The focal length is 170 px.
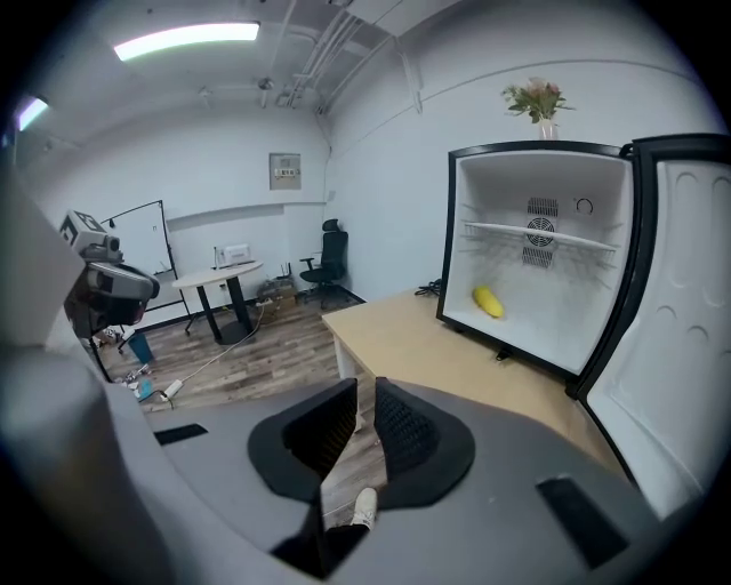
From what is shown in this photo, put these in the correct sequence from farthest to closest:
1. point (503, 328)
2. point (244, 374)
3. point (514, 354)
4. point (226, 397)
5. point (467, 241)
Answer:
point (244, 374), point (226, 397), point (467, 241), point (503, 328), point (514, 354)

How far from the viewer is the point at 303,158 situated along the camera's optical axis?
6.930ft

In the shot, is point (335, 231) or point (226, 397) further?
point (335, 231)

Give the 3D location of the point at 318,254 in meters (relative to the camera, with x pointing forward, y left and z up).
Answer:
(2.722, 0.789, 0.617)

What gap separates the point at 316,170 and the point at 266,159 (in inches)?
29.99

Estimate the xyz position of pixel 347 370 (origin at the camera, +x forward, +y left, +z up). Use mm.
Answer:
(631, 72, -305)

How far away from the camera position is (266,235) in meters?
2.22

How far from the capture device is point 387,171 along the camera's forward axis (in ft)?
4.74

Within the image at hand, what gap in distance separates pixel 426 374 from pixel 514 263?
0.43m

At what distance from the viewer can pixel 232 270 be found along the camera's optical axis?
4.598 ft

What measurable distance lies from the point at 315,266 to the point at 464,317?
8.434 ft

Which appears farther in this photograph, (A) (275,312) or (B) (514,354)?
(A) (275,312)

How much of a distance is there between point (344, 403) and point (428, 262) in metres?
1.38

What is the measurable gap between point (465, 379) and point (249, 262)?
81.96 inches

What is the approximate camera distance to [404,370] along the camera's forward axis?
345mm

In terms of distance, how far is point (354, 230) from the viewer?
6.993 feet

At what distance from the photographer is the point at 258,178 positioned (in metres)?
1.89

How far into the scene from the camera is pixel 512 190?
0.37 meters

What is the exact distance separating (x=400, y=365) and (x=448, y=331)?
201mm

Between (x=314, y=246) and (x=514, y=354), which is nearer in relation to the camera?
(x=514, y=354)

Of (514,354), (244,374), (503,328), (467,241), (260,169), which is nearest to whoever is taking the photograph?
(514,354)

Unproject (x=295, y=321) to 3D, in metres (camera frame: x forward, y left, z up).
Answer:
(1.975, 0.857, -0.358)

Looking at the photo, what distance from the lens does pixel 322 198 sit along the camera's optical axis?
2478mm
